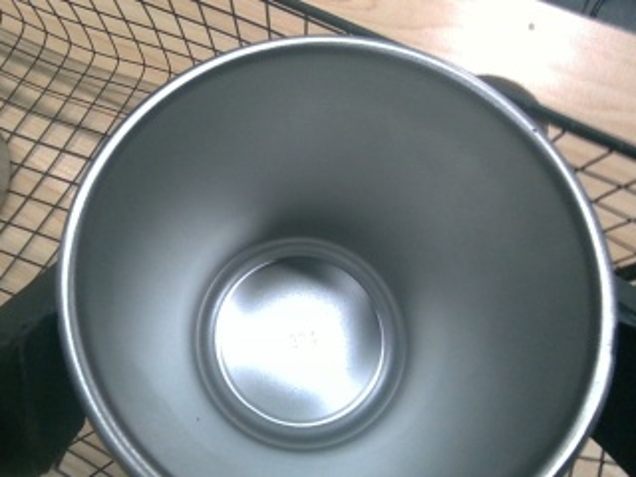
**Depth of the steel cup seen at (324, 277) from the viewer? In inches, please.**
About 4.6 in

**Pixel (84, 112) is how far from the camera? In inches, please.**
About 7.4 in

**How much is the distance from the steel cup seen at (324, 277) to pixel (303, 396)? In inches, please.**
About 1.2 in

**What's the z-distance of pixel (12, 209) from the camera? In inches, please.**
About 6.7 in

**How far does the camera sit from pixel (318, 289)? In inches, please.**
About 4.6 in

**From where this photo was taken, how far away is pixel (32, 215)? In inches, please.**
About 6.7 in

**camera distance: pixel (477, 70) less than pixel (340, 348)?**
Nope

